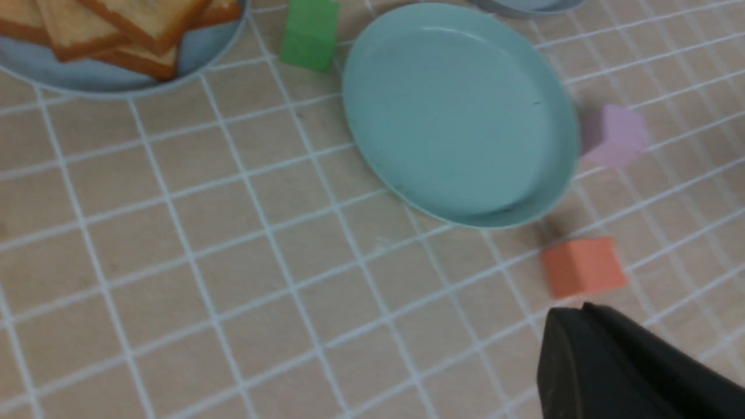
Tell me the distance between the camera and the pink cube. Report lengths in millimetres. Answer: 417mm
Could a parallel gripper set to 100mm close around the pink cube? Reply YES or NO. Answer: YES
